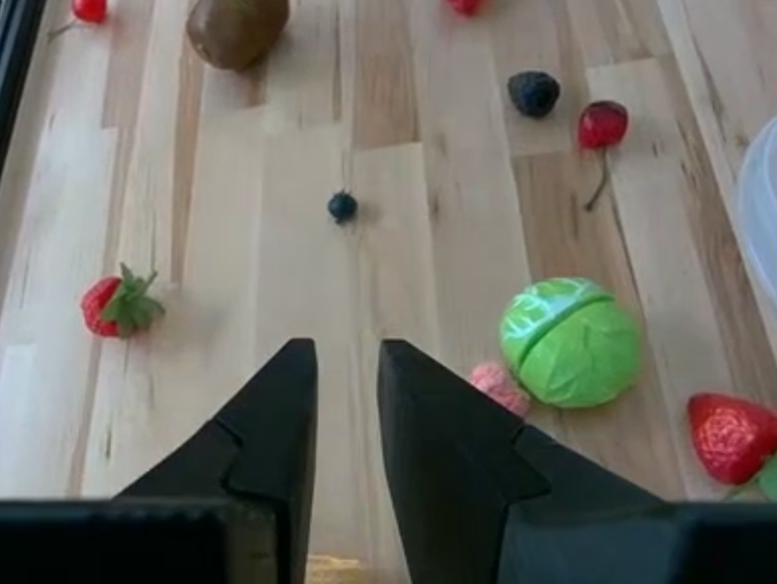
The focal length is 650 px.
Compared with the strawberry at (117, 305), is the green ball further right or left in the photo? Answer: Right.
With the gripper camera view in mind, would the green ball be narrower than 4 cm? Write 1 for yes and 0 for no. Answer: 0
